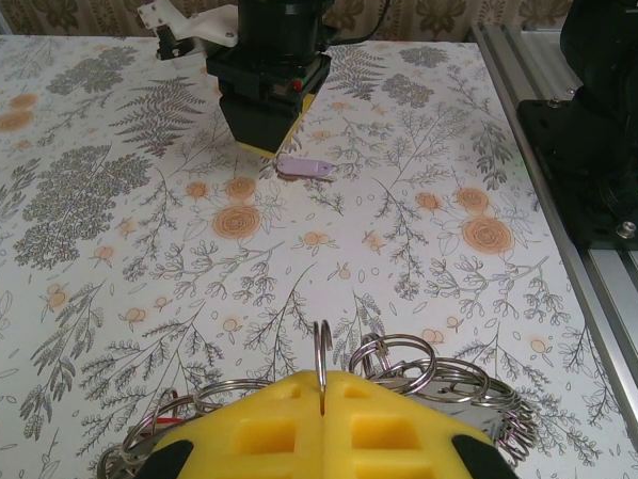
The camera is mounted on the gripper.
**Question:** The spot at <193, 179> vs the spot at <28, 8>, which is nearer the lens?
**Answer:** spot at <193, 179>

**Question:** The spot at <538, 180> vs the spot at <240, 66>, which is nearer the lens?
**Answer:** spot at <240, 66>

